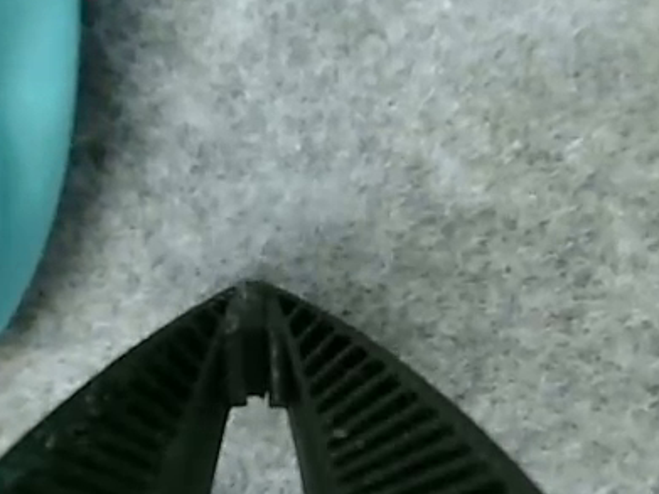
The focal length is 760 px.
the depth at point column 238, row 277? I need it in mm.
In this image, the depth of point column 238, row 277 is roughly 119 mm.
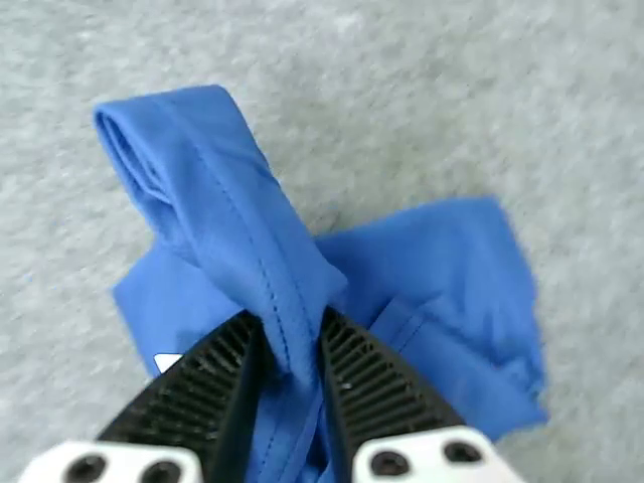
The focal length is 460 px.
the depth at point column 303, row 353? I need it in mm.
In this image, the depth of point column 303, row 353 is roughly 121 mm.
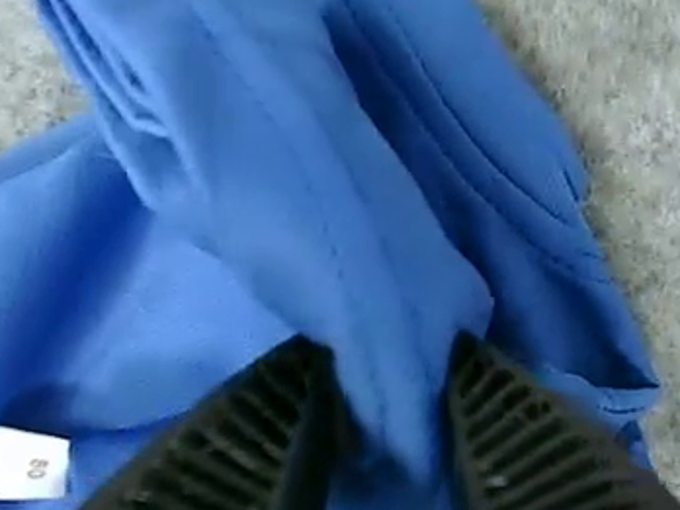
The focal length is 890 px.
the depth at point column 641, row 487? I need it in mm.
In this image, the depth of point column 641, row 487 is roughly 89 mm.
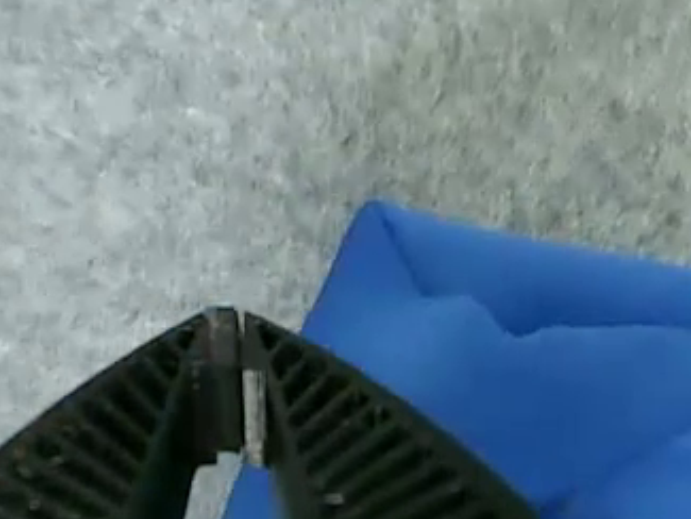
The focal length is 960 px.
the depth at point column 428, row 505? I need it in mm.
In this image, the depth of point column 428, row 505 is roughly 92 mm.
